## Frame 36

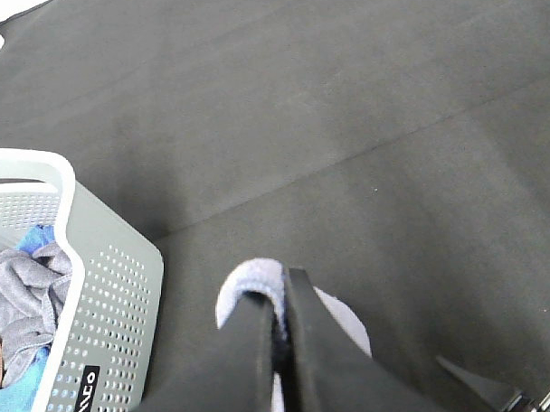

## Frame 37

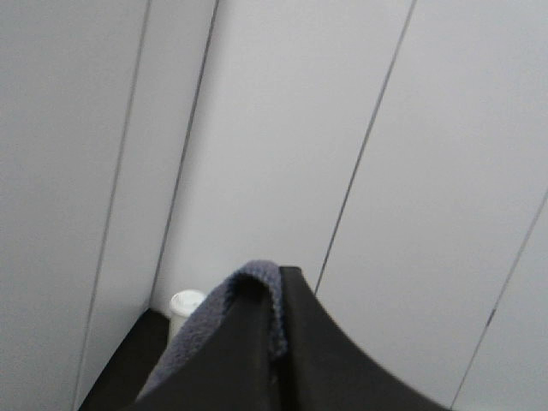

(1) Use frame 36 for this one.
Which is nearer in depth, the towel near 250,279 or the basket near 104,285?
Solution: The towel sits closer.
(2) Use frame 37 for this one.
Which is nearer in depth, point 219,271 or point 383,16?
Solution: Point 383,16, by the look of it.
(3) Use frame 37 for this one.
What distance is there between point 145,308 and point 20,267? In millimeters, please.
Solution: The distance is about 659mm.
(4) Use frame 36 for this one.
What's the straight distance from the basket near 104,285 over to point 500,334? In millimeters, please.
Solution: approx 354mm
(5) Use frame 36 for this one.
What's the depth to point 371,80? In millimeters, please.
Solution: Roughly 566mm from the viewpoint.
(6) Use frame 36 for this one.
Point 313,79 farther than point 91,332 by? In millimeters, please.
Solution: Just about 212mm.
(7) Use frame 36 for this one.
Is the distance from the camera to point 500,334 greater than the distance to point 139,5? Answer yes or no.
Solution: no
